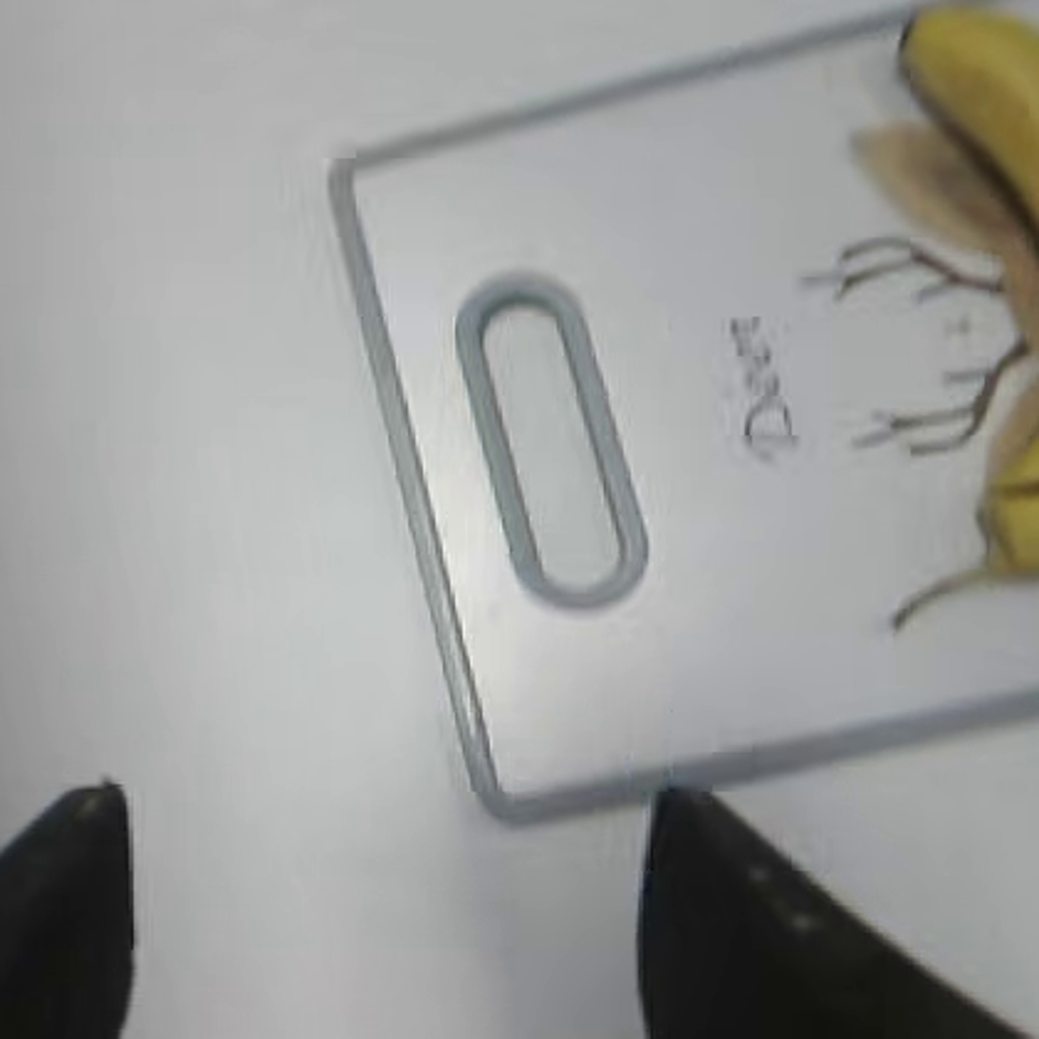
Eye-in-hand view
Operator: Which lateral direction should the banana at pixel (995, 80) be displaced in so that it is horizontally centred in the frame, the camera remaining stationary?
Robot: left
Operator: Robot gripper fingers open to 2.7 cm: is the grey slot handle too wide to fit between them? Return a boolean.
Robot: True
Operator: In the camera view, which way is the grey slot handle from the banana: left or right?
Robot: left
